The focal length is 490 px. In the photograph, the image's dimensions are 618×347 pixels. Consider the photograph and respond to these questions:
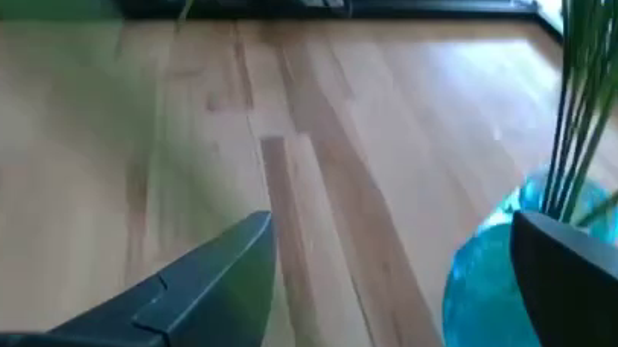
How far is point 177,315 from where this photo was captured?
0.213ft

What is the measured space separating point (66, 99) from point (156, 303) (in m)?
0.435

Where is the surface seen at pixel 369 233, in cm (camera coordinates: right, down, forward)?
(4.5, 4.4, 36.1)

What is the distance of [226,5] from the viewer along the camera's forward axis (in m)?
0.578

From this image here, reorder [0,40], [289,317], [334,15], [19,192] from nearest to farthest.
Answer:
[289,317] → [19,192] → [0,40] → [334,15]

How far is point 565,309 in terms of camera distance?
8.1 cm

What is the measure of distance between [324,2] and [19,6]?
0.338m

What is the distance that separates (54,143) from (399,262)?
0.935ft

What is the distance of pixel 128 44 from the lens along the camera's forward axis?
0.528 metres

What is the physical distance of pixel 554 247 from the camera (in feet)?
0.273

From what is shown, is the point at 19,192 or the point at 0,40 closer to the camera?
the point at 19,192

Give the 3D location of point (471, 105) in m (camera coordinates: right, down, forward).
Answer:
(0.169, -0.070, 0.495)

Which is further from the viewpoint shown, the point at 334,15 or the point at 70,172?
the point at 334,15

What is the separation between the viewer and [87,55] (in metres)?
0.507

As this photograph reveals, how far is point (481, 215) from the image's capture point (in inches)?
15.00

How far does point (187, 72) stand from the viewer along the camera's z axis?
1.635 feet

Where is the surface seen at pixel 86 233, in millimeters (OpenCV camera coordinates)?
(-147, 40, 344)

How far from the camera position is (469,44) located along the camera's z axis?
592mm

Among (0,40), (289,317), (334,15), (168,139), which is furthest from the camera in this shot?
(334,15)

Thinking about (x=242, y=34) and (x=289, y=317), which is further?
(x=242, y=34)

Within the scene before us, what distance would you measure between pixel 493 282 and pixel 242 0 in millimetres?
464

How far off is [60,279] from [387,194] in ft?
0.758

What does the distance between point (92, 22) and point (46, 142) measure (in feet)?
0.685
